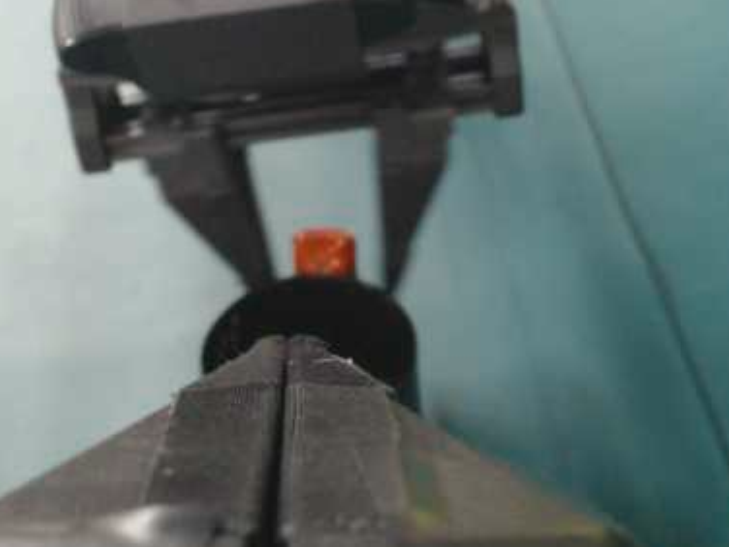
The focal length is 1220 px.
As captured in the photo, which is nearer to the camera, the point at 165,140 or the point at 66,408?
the point at 165,140

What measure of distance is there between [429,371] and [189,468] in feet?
1.284

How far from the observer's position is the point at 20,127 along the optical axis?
2.024ft

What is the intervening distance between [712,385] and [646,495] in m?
0.059

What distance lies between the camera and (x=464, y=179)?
1.819 ft

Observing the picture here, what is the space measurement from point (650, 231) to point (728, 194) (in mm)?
42

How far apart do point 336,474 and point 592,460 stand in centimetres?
36.4

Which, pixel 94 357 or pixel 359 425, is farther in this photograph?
pixel 94 357

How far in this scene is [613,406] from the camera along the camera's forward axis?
44.8 cm

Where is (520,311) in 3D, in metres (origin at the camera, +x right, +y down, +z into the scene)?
(0.062, 0.015, 0.489)

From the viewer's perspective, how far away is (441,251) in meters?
0.520

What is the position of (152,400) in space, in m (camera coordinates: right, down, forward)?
(-0.082, 0.049, 0.470)

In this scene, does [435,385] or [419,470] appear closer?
[419,470]

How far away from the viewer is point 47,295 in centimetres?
52.1

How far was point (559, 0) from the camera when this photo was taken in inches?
25.90

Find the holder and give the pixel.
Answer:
[315, 328]

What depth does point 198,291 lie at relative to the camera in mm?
514

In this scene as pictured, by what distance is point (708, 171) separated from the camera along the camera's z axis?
0.544 meters
